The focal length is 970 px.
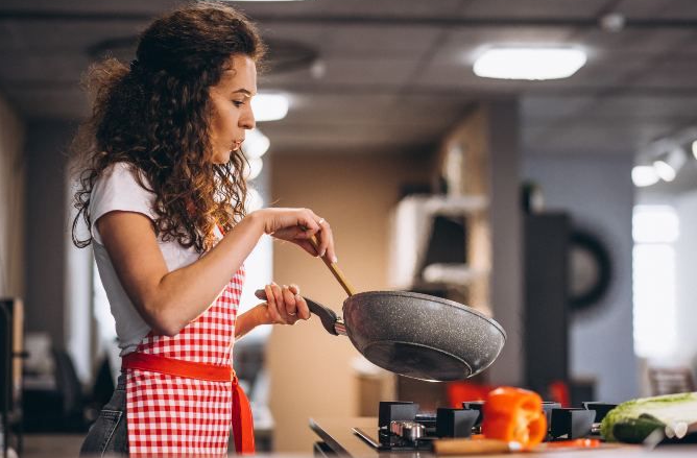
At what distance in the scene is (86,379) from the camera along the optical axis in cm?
781

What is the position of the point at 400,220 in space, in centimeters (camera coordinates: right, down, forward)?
(40, -6, 747)

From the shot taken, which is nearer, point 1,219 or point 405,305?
point 405,305

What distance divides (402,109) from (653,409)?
572cm

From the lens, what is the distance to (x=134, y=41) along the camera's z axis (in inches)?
199

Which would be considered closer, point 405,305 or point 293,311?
point 405,305

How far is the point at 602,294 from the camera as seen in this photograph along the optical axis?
29.3 ft

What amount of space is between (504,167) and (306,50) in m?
1.91

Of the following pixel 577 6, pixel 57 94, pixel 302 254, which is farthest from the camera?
pixel 302 254

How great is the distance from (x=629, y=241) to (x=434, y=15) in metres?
4.83

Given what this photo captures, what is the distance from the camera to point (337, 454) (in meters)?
1.46

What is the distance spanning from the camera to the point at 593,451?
1271 millimetres

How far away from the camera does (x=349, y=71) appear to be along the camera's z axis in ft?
19.3

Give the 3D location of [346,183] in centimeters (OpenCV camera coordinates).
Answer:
(-1, -41, 864)

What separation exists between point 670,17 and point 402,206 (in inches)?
117

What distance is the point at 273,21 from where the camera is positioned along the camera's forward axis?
4.82 m

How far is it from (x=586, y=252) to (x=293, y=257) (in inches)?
106

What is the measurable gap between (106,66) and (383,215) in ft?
22.8

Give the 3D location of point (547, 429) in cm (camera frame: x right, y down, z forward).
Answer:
(30, 30, 148)

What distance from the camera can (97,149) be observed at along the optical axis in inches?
60.8

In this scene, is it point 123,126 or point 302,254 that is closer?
point 123,126

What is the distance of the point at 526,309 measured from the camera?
650 centimetres

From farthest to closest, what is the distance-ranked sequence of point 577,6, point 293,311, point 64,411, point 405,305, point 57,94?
point 57,94
point 64,411
point 577,6
point 293,311
point 405,305
